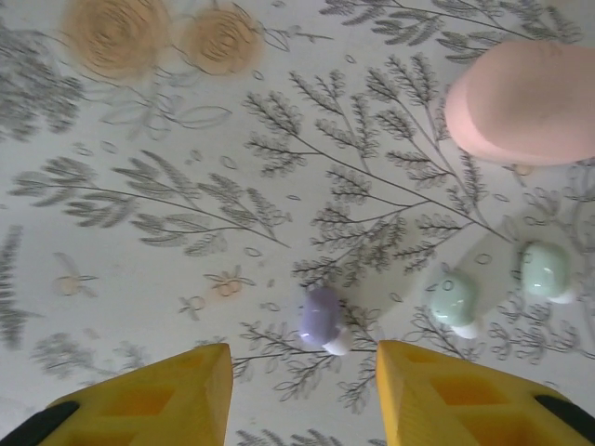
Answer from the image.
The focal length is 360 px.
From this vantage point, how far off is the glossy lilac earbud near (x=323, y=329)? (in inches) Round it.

5 inches.

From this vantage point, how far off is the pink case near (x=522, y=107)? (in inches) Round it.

5 inches.

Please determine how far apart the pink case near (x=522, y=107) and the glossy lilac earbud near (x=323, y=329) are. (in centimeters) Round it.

10 centimeters.

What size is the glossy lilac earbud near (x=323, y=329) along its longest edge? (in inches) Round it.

1 inch.

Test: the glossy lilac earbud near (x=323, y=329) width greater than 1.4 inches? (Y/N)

N.

